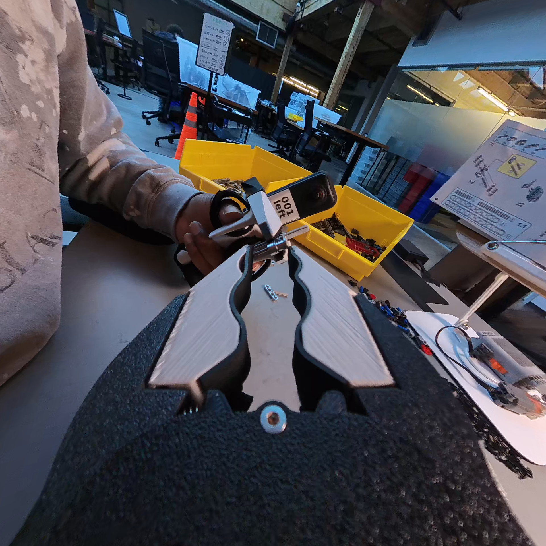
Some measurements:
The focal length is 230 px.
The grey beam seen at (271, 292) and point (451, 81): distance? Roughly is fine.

6.0 metres

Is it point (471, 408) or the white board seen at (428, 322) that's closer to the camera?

point (471, 408)

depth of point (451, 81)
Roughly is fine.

4.1 metres

